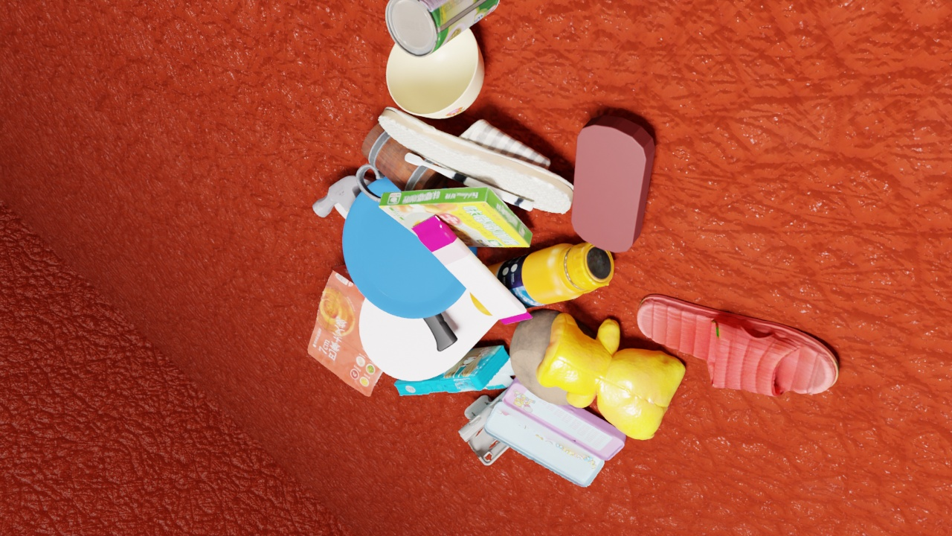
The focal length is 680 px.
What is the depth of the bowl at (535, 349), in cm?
106.1
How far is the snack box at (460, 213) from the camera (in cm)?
92.1
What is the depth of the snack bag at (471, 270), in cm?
93.9
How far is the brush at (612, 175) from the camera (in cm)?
78.7
